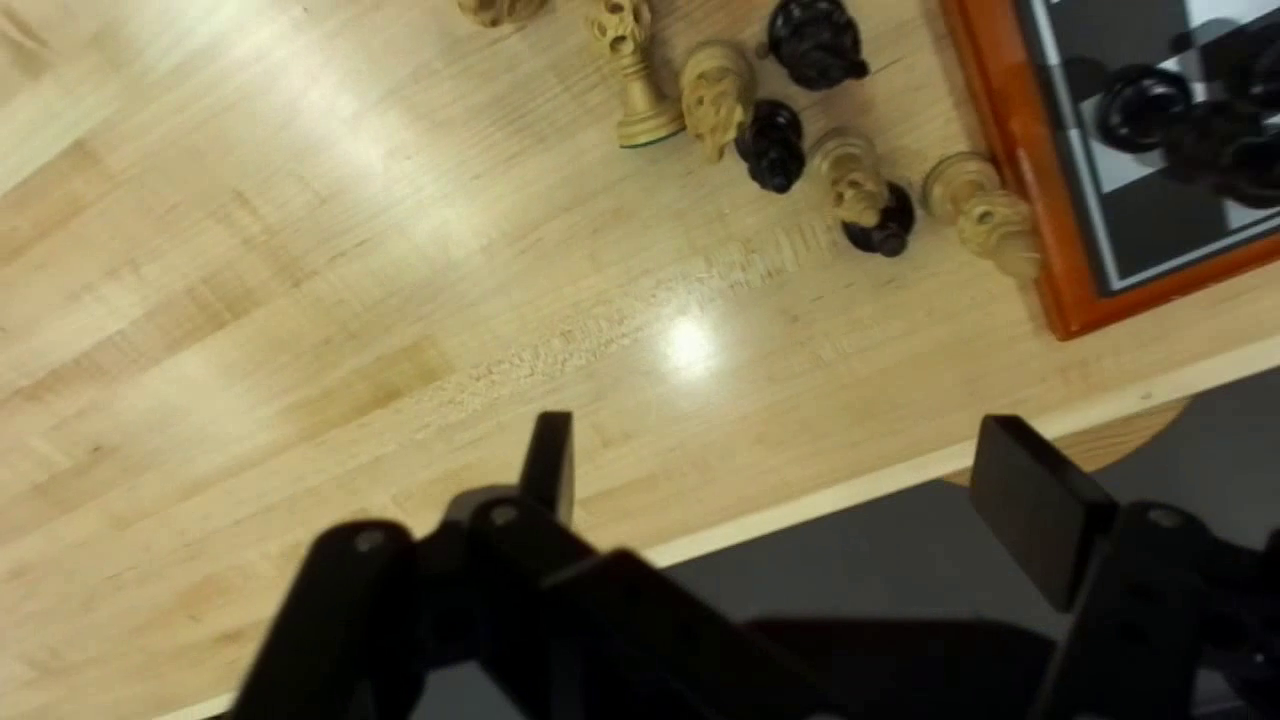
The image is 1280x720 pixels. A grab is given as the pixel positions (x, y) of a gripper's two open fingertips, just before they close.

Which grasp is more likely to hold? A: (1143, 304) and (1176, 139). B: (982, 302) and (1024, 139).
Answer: B

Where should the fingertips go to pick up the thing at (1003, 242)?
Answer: [[991, 300], [1010, 139]]

